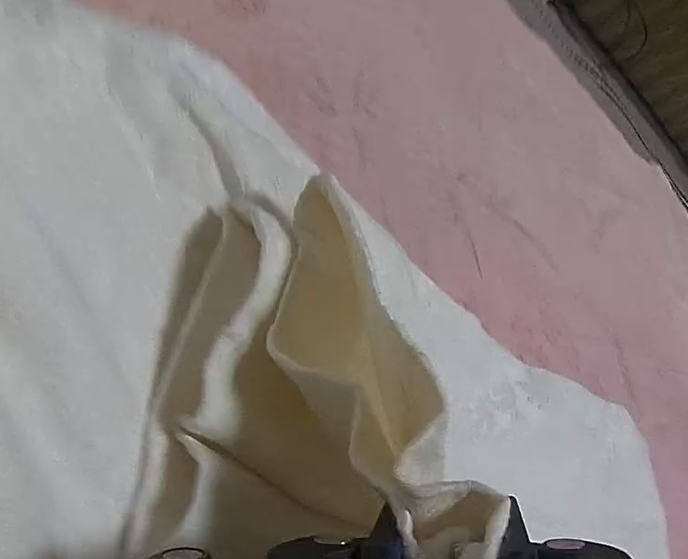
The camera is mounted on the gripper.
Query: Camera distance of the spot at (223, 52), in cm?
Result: 28.2 cm
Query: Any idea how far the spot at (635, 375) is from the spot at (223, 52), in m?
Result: 0.354 m
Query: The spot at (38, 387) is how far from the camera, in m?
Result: 0.143 m
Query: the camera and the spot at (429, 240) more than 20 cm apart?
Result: yes
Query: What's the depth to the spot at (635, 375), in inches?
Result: 17.9 in
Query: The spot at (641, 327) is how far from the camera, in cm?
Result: 51.2 cm
